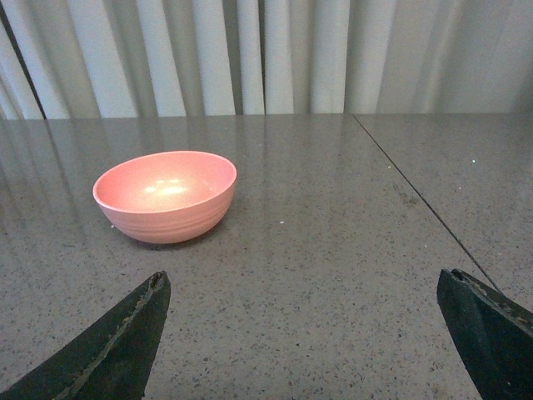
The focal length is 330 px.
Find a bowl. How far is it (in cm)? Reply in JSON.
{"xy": [165, 196], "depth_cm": 38.8}
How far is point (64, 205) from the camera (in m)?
0.392
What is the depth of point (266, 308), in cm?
24.9
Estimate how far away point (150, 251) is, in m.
0.312
